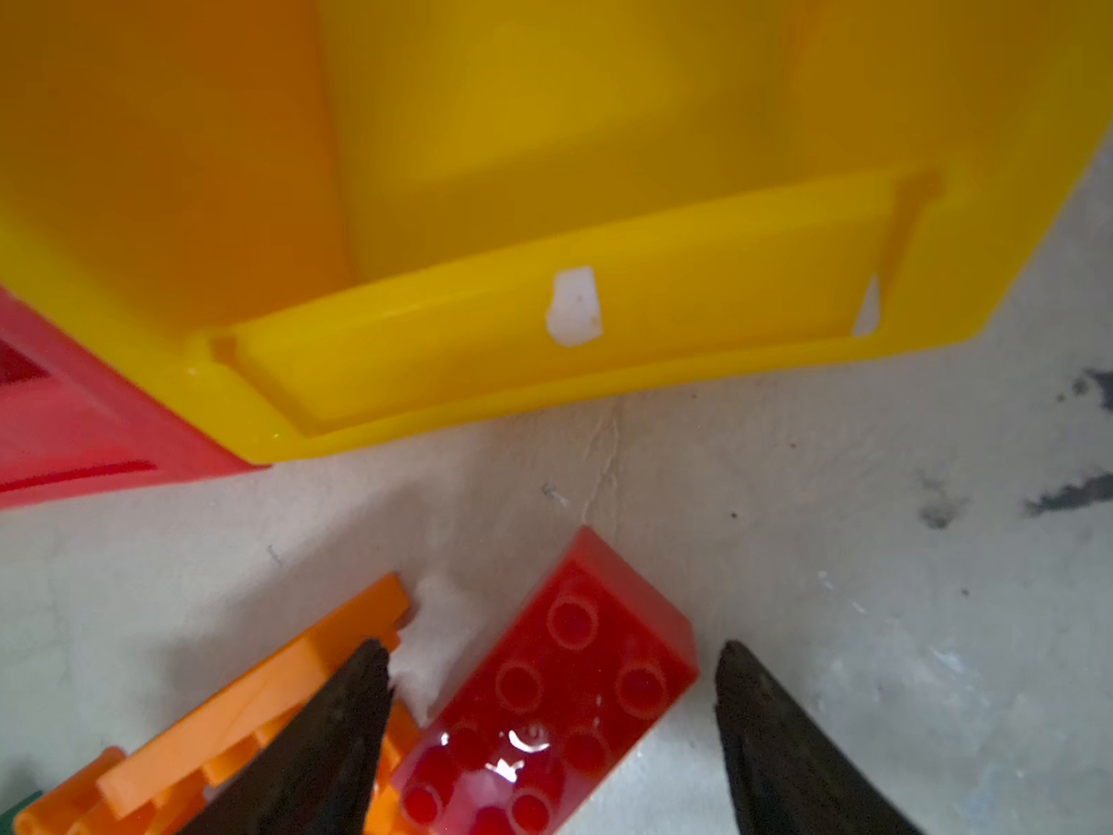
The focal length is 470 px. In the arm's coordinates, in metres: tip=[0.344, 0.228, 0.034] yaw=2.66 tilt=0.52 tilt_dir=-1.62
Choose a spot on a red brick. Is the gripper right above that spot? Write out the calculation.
Red brick: at (564, 687)
Where the gripper would land: (547, 680)
Offset right in the picture ≈ 0.004 m
Offset up in the picture ≈ 0.000 m
Picture right, in the arm's axes = (cos(yaw), sin(yaw)) = (cos(2.66), sin(2.66)) = (-0.886, 0.463)
Picture up, in the arm's axes = (-sin(yaw), cos(yaw)) = (-0.463, -0.886)
Move = offset right × picture right + offset up × picture up = 0.004 × (-0.886, 0.463) + 0.000 × (-0.463, -0.886) = (-0.004, 0.002) m
Target = tip + move = (0.344, 0.228) + (-0.004, 0.002) = (0.340, 0.230) m
Distance to move = √((-0.004)² + 0.002²) = 0.004 m
Lined up (within 0.02 m)? 0.004 < 0.02, so yes
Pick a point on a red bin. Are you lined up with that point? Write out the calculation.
Red bin: at (1, 433)
Where the gripper would land: (547, 680)
Offset right in the picture ≈ -0.096 m
Offset up in the picture ≈ 0.047 m
Picture right, in the arm's axes = (cos(yaw), sin(yaw)) = (cos(2.66), sin(2.66)) = (-0.886, 0.463)
Picture up, in the arm's axes = (-sin(yaw), cos(yaw)) = (-0.463, -0.886)
Move = offset right × picture right + offset up × picture up = -0.096 × (-0.886, 0.463) + 0.047 × (-0.463, -0.886) = (0.063, -0.086) m
Target = tip + move = (0.344, 0.228) + (0.063, -0.086) = (0.407, 0.142) m
Distance to move = √(0.063² + (-0.086)²) = 0.107 m
Lined up (within 0.02 m)? 0.107 ≥ 0.02, so no
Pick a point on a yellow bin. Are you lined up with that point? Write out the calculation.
Yellow bin: at (543, 346)
Where the gripper would land: (547, 680)
Offset right in the picture ≈ 0.006 m
Offset up in the picture ≈ 0.060 m
Picture right, in the arm's axes = (cos(yaw), sin(yaw)) = (cos(2.66), sin(2.66)) = (-0.886, 0.463)
Picture up, in the arm's axes = (-sin(yaw), cos(yaw)) = (-0.463, -0.886)
Move = offset right × picture right + offset up × picture up = 0.006 × (-0.886, 0.463) + 0.060 × (-0.463, -0.886) = (-0.033, -0.050) m
Target = tip + move = (0.344, 0.228) + (-0.033, -0.050) = (0.311, 0.178) m
Distance to move = √((-0.033)² + (-0.050)²) = 0.060 m
Lined up (within 0.02 m)? 0.060 ≥ 0.02, so no
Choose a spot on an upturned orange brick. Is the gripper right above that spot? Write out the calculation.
Upturned orange brick: at (218, 745)
Where the gripper would land: (547, 680)
Offset right in the picture ≈ -0.068 m
Offset up in the picture ≈ -0.015 m
Picture right, in the arm's axes = (cos(yaw), sin(yaw)) = (cos(2.66), sin(2.66)) = (-0.886, 0.463)
Picture up, in the arm's axes = (-sin(yaw), cos(yaw)) = (-0.463, -0.886)
Move = offset right × picture right + offset up × picture up = -0.068 × (-0.886, 0.463) + (-0.015) × (-0.463, -0.886) = (0.067, -0.018) m
Target = tip + move = (0.344, 0.228) + (0.067, -0.018) = (0.411, 0.210) m
Distance to move = √(0.067² + (-0.018)²) = 0.069 m
Lined up (within 0.02 m)? 0.069 ≥ 0.02, so no
